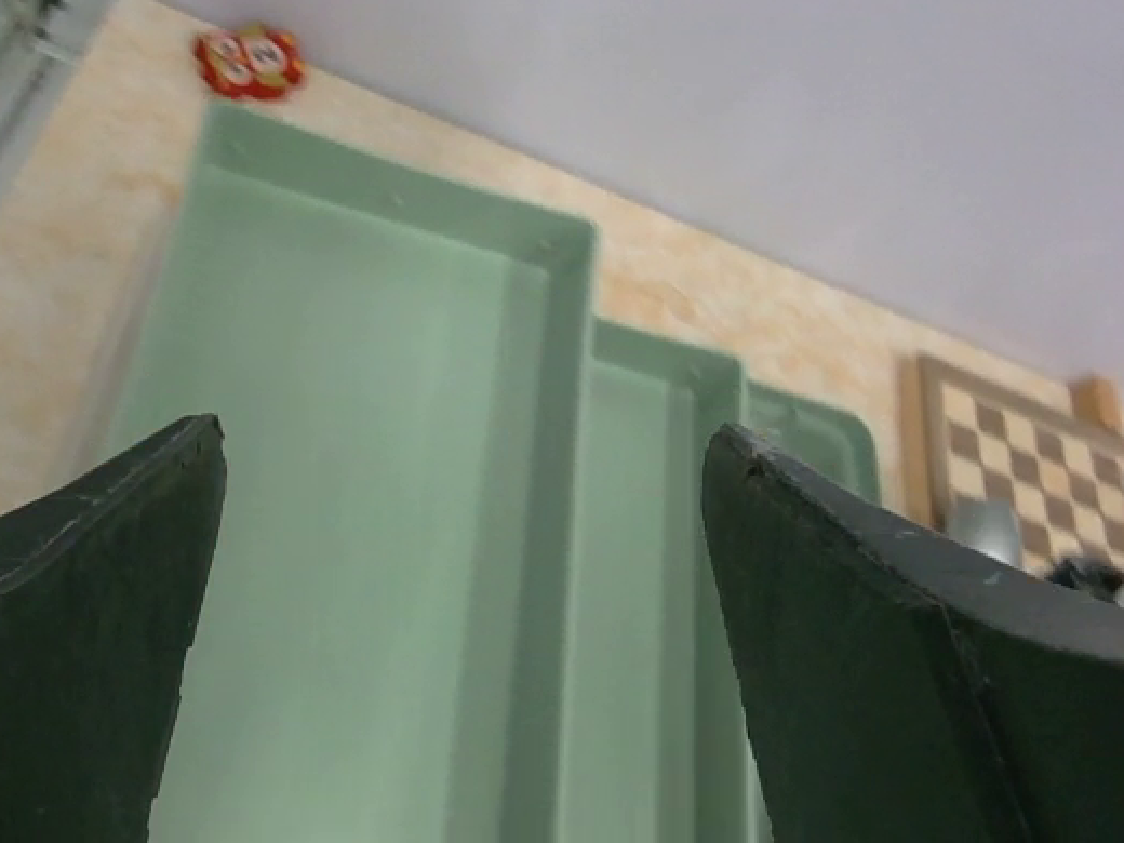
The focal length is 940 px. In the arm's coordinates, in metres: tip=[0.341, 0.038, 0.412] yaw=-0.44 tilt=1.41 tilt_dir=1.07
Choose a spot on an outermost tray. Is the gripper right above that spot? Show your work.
Outermost tray: pixel (344, 411)
Spot straight below the gripper: (245, 667)
Gap right in the image ≈ 0.027 m
Gap up in the image ≈ 0.097 m
Image right, in the arm's axes = (cos(yaw), sin(yaw)) = (cos(-0.44), sin(-0.44)) = (0.905, -0.426)
Image up, in the arm's axes = (-sin(yaw), cos(yaw)) = (0.426, 0.905)
Move = gap right × image right + gap up × image up = 0.027 × (0.905, -0.426) + 0.097 × (0.426, 0.905) = (0.066, 0.076) m
New position = tip + move = (0.341, 0.038) + (0.066, 0.076) = (0.407, 0.114) m
Length of the move = √(0.066² + 0.076²) = 0.101 m
Lined up (within 0.02 m)? 0.101 ≥ 0.02, so no
